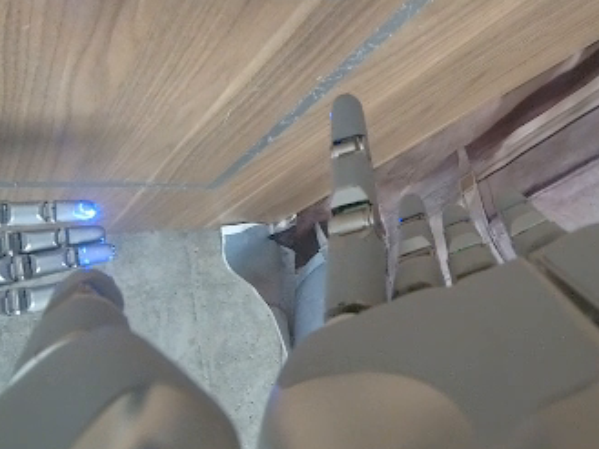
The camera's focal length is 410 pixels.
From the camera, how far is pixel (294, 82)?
About 39.4 cm
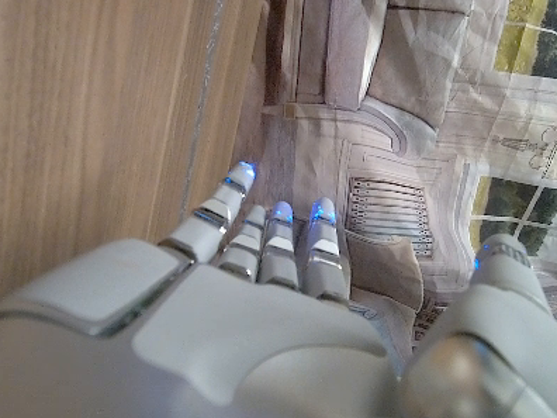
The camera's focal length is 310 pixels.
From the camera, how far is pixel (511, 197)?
About 62.3 cm
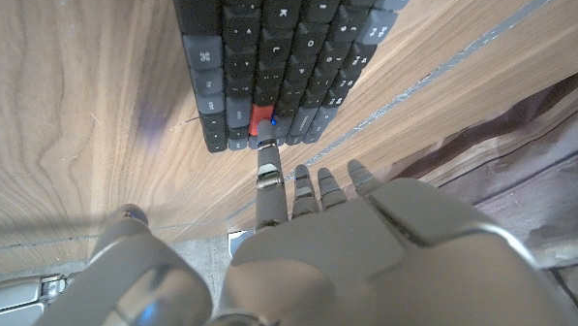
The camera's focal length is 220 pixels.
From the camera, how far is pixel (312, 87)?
About 15.1 cm
